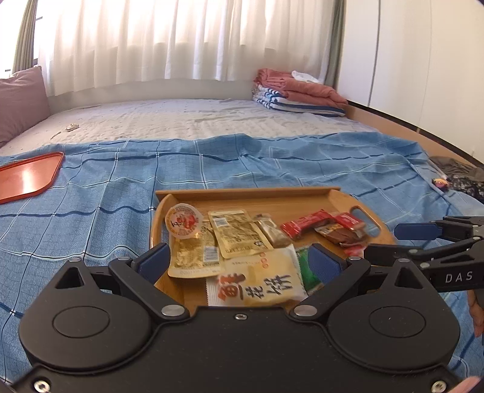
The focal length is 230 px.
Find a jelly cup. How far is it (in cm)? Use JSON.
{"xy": [183, 220], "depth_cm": 29.4}
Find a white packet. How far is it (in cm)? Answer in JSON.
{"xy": [260, 284], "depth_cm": 22.2}
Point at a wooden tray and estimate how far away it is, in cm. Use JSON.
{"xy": [248, 192], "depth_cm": 40.7}
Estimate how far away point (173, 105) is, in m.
1.203
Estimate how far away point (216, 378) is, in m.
0.036
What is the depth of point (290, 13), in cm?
128.7
